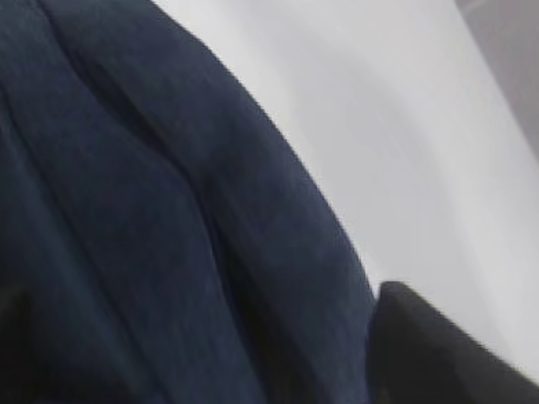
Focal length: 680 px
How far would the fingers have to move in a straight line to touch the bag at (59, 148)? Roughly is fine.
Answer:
About 8 centimetres
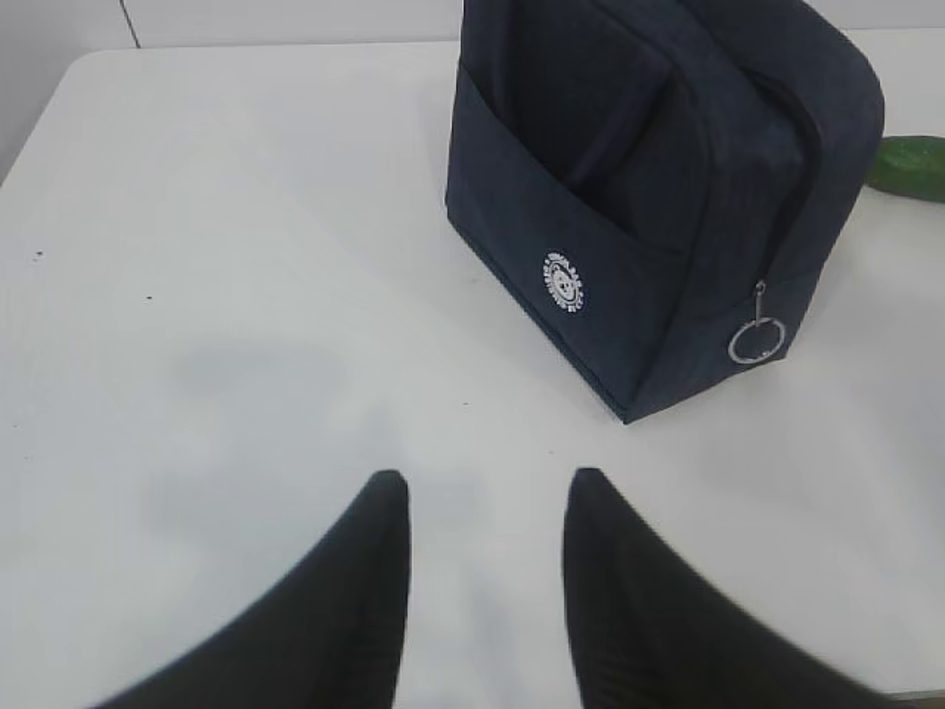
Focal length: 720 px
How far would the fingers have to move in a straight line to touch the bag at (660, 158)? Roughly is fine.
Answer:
About 22 centimetres
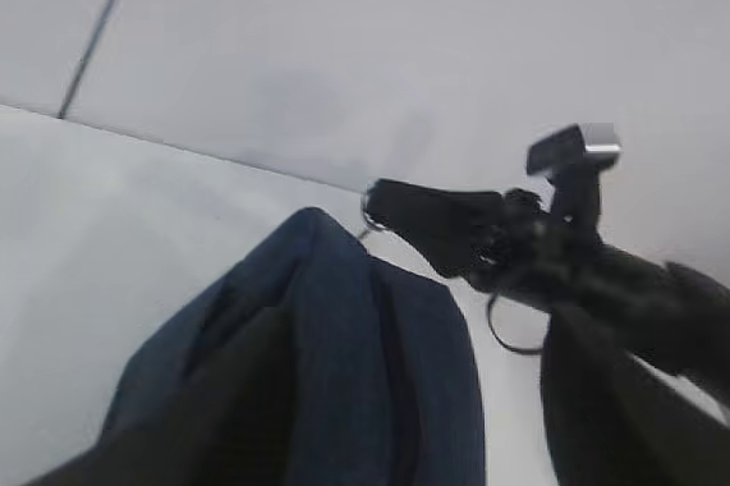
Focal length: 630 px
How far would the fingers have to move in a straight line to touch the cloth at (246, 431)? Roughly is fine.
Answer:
About 4 centimetres
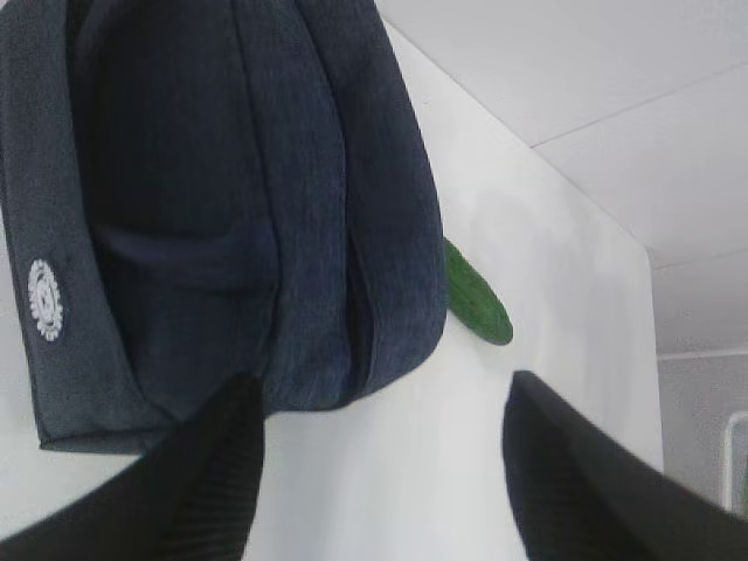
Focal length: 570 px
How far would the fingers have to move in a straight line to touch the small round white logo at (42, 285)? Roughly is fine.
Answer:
About 19 centimetres
